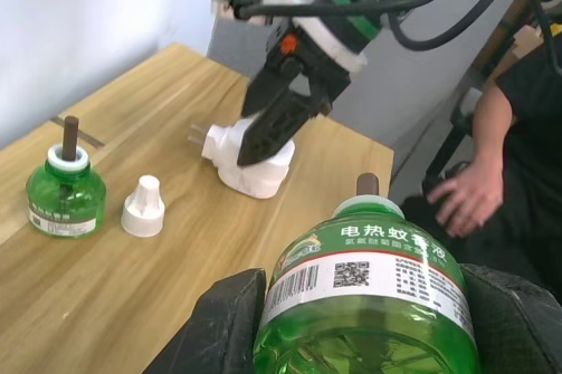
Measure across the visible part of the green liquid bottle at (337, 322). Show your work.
True span: about 3.9 cm
Edges: (257, 334), (468, 304)
Apparent span = sqrt((468 - 257)^2 + (334 - 304)^2) = 213 px
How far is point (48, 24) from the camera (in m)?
0.318
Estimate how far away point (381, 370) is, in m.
0.081
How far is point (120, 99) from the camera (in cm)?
39.5
